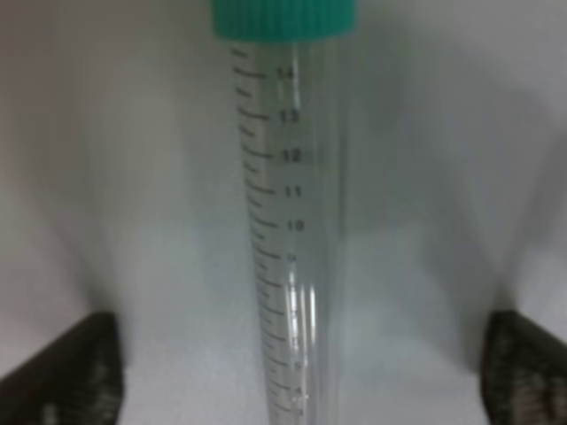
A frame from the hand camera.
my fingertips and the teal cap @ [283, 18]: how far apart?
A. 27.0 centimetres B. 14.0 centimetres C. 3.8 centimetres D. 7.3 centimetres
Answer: D
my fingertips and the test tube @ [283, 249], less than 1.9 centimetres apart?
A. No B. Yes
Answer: A
